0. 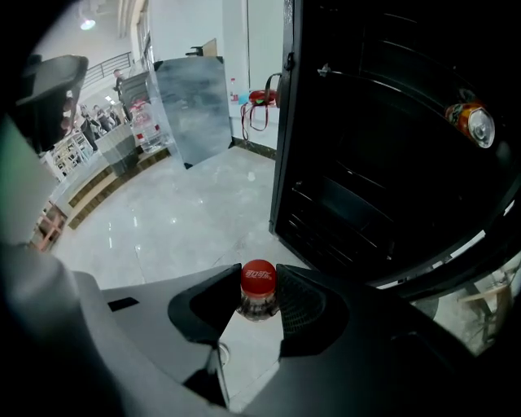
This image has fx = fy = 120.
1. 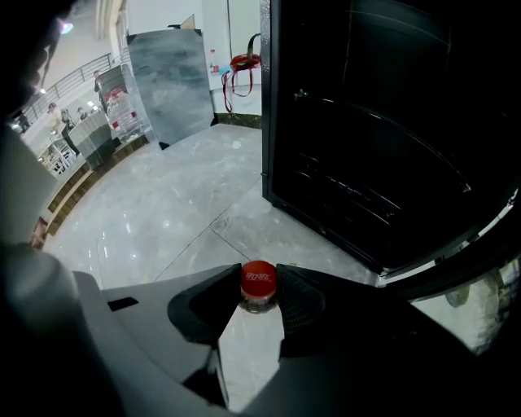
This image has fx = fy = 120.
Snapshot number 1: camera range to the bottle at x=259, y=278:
0.09m
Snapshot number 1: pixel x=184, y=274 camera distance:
0.24m
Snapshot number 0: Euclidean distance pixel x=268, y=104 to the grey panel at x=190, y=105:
0.54m
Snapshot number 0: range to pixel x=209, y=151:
0.97m
